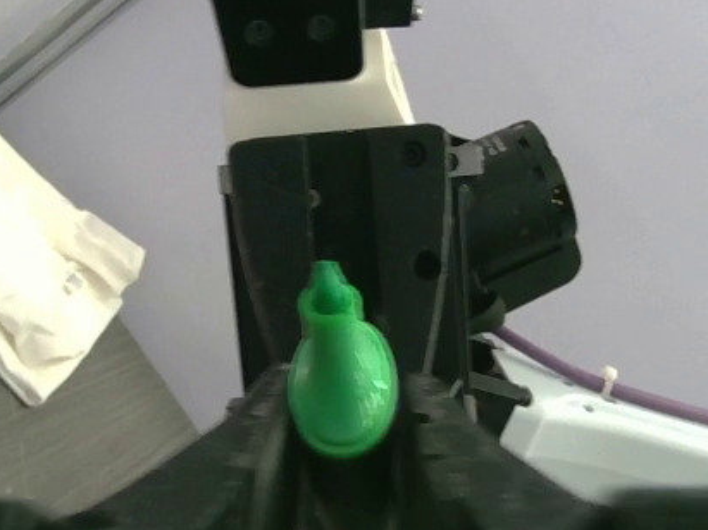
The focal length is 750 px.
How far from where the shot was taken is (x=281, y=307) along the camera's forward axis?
0.19m

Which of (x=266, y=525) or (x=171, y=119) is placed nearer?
(x=266, y=525)

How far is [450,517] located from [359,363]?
0.141 ft

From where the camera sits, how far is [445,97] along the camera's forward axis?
2.538 feet

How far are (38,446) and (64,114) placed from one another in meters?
0.42

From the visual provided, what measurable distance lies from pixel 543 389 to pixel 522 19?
526mm

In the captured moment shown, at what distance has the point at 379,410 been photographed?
117 millimetres

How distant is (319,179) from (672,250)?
0.63 m

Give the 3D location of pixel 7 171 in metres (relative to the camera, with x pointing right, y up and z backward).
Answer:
(-0.323, 0.087, -0.699)

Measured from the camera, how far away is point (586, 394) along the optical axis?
1.160 ft

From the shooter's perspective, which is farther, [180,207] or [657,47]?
[180,207]

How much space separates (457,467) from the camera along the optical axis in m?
0.09

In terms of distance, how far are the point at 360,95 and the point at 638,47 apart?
0.61 meters

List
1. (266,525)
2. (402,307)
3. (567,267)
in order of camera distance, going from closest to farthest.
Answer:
(266,525) → (402,307) → (567,267)

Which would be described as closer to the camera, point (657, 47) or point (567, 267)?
point (567, 267)

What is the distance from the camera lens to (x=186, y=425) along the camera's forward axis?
771 millimetres

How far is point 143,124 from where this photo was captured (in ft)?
2.68

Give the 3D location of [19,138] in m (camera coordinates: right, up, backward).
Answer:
(-0.373, 0.141, -0.837)

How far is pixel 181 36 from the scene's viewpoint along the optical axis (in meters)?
0.81

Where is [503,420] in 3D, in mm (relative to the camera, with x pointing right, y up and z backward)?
(65, -68, -321)

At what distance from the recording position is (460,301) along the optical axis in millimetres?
222

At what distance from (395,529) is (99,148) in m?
0.77

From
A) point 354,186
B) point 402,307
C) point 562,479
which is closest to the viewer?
point 402,307
